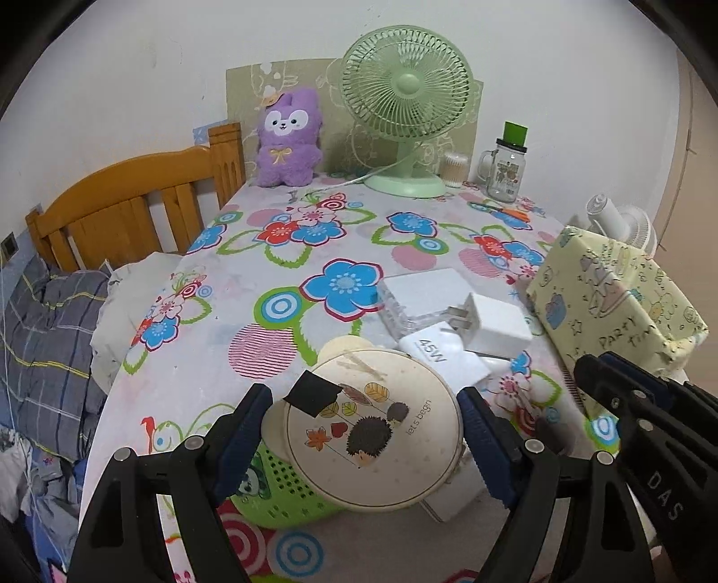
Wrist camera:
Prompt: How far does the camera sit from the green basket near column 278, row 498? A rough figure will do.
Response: Estimated at 0.12 meters.

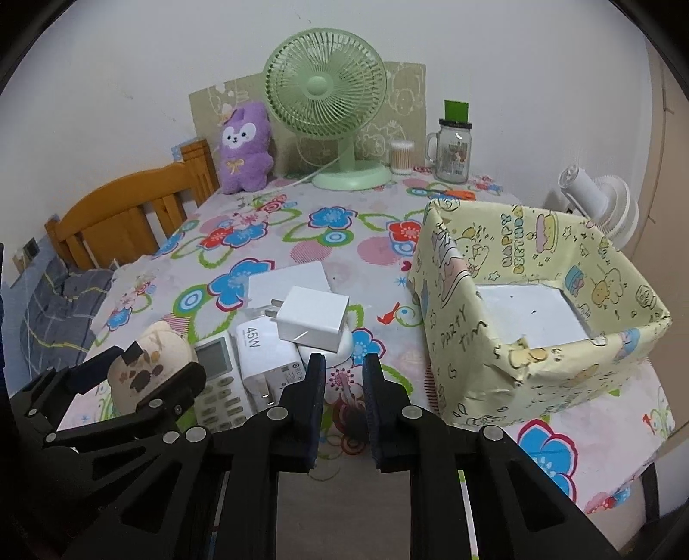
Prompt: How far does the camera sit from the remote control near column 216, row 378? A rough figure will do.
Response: Estimated at 0.18 meters.

